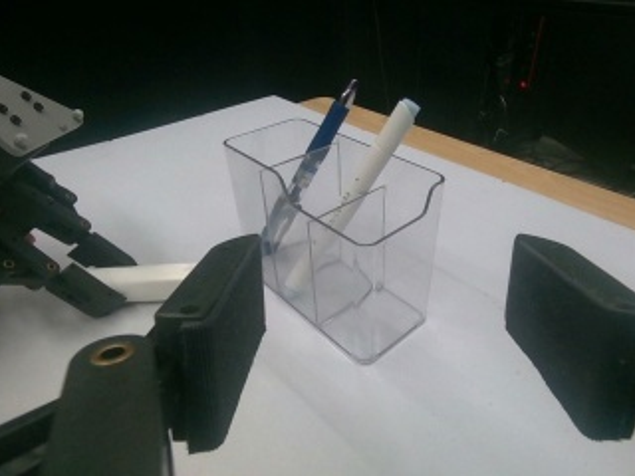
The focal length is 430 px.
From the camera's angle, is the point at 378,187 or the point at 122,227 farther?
the point at 122,227

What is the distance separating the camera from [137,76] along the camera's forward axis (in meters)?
0.86

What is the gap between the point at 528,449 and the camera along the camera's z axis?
20.1cm

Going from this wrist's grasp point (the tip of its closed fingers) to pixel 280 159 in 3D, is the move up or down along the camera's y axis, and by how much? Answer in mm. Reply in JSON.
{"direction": "up", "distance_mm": 61}

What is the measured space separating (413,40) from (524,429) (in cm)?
162.0

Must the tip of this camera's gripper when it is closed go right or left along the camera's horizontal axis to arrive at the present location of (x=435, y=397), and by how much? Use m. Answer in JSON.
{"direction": "right", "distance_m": 0.049}

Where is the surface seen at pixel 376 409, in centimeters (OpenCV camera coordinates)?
(3.1, 9.0, 22.5)

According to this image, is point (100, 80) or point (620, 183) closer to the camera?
point (100, 80)

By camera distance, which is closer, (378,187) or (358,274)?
(358,274)

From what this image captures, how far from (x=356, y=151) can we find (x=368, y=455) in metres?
0.17

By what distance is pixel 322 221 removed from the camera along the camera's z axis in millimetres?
238

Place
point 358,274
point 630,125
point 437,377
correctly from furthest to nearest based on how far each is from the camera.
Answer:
point 630,125
point 437,377
point 358,274

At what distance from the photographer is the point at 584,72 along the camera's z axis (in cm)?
158.7

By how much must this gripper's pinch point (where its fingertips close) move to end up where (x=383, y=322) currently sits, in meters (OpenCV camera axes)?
(0.022, 0.040, 0.124)

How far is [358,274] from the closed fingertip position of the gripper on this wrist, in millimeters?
101

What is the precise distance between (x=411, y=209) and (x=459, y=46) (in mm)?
1503

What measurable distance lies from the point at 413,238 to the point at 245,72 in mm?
967

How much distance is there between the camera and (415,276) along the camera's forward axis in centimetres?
23.9

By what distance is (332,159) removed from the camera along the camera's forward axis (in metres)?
0.28

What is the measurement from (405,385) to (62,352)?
0.21m

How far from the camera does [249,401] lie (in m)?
0.23

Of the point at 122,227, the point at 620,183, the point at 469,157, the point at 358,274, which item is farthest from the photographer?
the point at 620,183

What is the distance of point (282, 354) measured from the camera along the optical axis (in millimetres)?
260

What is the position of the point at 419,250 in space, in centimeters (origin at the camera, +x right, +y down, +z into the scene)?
(5.5, 0.7, 22.9)

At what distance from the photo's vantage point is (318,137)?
27.1 centimetres

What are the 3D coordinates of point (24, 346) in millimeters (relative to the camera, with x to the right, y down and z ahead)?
(-181, 67, 276)

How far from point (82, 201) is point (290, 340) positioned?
280 millimetres
